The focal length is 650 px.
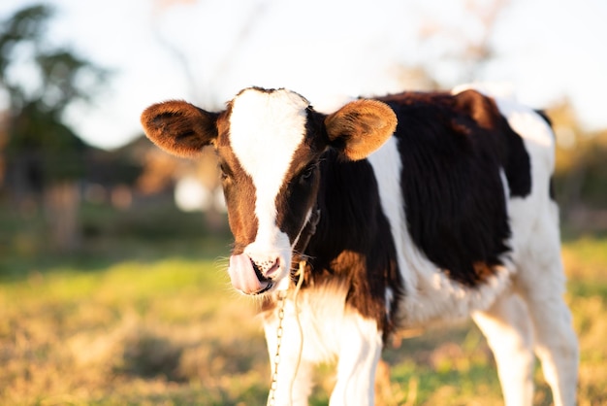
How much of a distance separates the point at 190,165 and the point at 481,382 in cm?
2186

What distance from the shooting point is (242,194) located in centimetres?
253

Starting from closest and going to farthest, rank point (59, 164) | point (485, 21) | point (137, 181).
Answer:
1. point (59, 164)
2. point (485, 21)
3. point (137, 181)

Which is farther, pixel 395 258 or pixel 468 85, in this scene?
pixel 468 85

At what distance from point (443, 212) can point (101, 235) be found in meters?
19.1

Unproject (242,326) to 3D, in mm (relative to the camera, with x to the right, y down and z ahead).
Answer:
(-761, 1553, 8188)

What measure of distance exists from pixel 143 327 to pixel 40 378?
1850 millimetres

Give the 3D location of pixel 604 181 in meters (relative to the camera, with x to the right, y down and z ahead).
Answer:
(16.30, -1.18, 35.28)

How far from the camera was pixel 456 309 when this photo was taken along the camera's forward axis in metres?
3.58

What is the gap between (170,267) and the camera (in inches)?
532

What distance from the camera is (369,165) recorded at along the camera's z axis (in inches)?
123

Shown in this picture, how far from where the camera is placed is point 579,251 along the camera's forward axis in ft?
51.1

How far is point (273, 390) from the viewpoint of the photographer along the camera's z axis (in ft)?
10.0

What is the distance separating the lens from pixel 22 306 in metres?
9.42

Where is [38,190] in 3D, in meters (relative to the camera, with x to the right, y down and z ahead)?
(-10.61, -0.48, 26.06)

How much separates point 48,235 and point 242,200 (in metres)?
17.8

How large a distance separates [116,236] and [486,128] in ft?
63.1

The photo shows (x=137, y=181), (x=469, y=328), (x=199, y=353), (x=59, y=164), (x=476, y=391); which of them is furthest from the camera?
(x=137, y=181)

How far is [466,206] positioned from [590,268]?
955cm

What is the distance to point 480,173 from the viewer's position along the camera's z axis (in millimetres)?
3656

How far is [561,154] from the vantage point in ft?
107

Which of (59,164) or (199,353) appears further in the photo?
(59,164)
